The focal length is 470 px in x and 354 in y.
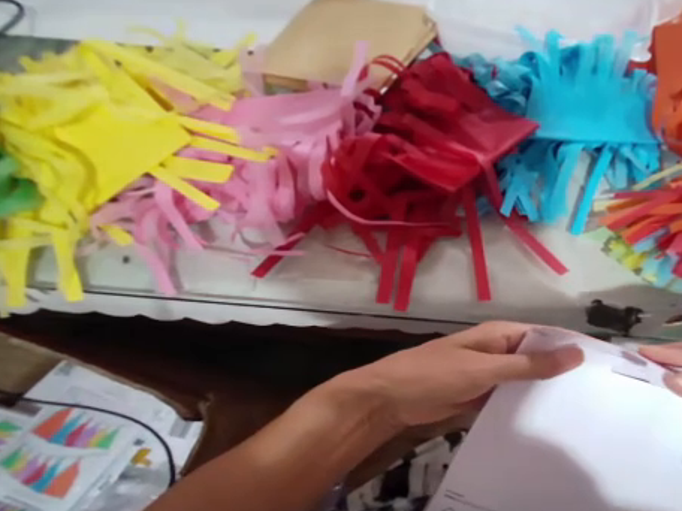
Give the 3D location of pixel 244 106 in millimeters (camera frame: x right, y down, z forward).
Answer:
(-70, -158, 453)

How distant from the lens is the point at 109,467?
83.7 cm

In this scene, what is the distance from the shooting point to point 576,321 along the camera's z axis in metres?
0.319

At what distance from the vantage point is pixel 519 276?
1.128 feet

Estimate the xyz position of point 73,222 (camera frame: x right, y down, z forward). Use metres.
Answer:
(-0.192, -0.027, 0.434)

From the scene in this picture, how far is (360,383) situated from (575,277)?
19.7 cm

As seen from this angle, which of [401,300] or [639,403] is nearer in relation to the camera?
[639,403]

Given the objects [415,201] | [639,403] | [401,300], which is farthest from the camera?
[415,201]

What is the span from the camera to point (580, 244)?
34.9 cm

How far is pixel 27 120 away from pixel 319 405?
0.357 m

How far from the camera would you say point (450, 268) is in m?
0.363

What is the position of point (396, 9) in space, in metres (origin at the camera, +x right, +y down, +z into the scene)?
(0.064, -0.319, 0.518)

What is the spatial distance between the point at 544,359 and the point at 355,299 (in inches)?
6.53

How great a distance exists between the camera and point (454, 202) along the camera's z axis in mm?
375

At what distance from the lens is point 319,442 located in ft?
0.888

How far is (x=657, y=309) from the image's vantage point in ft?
1.015

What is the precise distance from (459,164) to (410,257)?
9.7 centimetres

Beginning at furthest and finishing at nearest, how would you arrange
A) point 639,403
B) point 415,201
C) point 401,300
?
point 415,201 > point 401,300 > point 639,403

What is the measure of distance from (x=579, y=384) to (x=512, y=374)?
5.1 centimetres

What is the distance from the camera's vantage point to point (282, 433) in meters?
0.280

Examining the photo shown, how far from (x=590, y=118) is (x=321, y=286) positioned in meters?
0.286

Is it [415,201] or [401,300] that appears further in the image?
[415,201]
